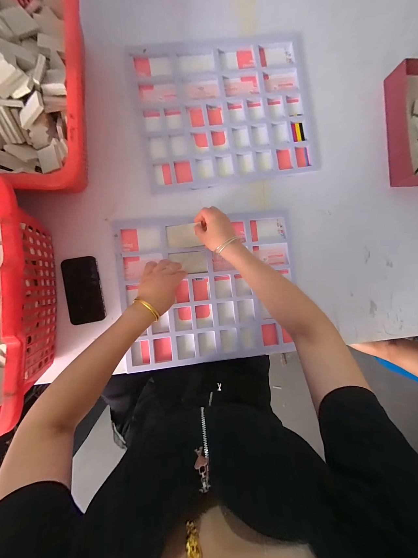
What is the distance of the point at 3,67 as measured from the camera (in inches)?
12.40

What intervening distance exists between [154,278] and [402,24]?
0.923 metres

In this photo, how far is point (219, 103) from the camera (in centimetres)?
50.9

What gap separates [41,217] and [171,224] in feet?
0.913

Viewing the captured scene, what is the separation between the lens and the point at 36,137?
384 millimetres

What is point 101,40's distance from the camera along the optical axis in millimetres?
499

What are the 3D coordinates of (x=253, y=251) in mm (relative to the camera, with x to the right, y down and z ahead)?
(112, -71, 523)

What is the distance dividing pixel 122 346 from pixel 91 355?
0.048m

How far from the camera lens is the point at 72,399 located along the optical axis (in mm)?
302

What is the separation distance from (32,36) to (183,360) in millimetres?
690

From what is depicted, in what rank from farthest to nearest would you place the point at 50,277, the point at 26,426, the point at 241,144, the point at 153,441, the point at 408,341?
the point at 408,341
the point at 241,144
the point at 50,277
the point at 153,441
the point at 26,426

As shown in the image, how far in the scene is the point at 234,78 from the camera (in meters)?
0.525

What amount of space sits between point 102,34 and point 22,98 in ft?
1.061

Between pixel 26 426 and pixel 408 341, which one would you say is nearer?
pixel 26 426

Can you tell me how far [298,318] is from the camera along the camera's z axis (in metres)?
0.340

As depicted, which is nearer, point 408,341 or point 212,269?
point 212,269

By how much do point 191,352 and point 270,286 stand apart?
251 millimetres

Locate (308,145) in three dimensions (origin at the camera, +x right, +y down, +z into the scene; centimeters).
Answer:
(25.6, -34.3, 52.9)

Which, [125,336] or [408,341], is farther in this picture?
[408,341]

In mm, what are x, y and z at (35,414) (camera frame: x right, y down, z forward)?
(-239, 188, 284)

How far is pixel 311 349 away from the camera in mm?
320

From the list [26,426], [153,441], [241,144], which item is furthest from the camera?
[241,144]

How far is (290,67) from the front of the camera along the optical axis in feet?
1.731
